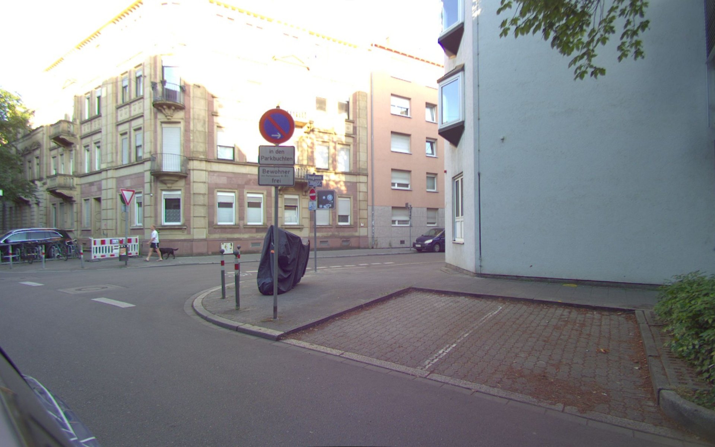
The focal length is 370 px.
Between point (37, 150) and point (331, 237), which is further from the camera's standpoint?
point (37, 150)

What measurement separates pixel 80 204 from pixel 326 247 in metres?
17.2

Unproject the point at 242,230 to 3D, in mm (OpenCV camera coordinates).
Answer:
(-6330, 446, 21413)

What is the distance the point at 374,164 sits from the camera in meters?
26.5

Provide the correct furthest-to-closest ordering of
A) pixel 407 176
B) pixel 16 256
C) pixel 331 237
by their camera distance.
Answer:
1. pixel 407 176
2. pixel 331 237
3. pixel 16 256

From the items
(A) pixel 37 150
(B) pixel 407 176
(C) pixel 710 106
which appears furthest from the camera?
(A) pixel 37 150

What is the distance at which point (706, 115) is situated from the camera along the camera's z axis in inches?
292

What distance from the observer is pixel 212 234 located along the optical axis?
20.5m

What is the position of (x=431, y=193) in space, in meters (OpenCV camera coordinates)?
(6.28, -2.24, 29.45)

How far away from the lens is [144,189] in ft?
66.3

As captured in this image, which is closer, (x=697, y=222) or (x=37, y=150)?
(x=697, y=222)

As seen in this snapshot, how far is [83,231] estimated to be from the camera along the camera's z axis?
25076 millimetres

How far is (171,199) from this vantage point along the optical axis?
19.9 m

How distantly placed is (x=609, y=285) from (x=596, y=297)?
1.52 m

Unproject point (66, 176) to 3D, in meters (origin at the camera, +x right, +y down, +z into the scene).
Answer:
(-19.34, -3.00, 25.21)

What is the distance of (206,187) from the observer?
2033 cm

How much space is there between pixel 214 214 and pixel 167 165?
3500 mm

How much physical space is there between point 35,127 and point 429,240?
33.4 meters

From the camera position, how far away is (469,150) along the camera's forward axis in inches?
415

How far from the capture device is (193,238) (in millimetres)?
19848

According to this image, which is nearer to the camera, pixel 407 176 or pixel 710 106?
pixel 710 106

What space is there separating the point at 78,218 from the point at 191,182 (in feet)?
38.8

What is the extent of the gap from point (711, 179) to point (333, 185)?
63.6 feet
